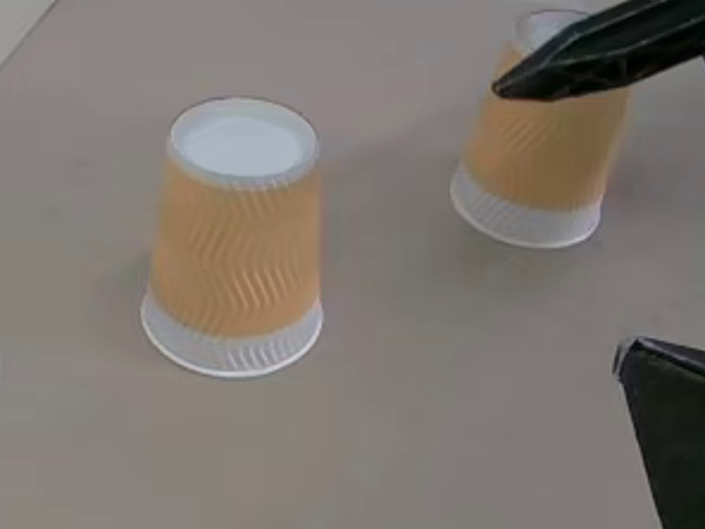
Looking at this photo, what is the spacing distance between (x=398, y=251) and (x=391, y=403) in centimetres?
9.2

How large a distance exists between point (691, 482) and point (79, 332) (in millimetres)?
303

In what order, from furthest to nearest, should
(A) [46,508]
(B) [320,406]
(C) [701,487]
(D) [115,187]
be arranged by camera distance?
(D) [115,187]
(B) [320,406]
(A) [46,508]
(C) [701,487]

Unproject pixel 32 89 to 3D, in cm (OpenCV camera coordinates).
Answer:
(-17.2, -9.5, 49.6)

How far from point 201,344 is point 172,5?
0.318m

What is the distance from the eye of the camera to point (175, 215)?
0.325 metres

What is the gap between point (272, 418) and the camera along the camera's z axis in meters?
0.341

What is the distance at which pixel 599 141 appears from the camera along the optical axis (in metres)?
0.420

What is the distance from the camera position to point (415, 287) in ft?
1.336

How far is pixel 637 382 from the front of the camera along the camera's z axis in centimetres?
10.0

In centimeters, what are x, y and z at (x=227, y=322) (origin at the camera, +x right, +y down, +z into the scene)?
(-4.6, 2.1, 33.9)

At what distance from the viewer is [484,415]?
0.355 m

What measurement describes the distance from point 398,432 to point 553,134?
0.149 meters

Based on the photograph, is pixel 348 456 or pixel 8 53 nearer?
pixel 348 456

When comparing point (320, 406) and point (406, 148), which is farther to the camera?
point (406, 148)

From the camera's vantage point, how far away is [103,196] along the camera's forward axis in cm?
42.9

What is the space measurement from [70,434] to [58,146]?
188 millimetres

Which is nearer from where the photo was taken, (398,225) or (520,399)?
(520,399)

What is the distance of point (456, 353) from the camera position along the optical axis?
0.379 m

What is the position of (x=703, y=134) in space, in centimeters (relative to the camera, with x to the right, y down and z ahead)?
(18.6, -6.9, 53.6)

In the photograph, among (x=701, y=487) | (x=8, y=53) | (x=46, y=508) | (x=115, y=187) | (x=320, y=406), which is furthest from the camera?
(x=8, y=53)

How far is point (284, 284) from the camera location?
33.9 centimetres

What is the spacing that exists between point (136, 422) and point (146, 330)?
0.152 feet
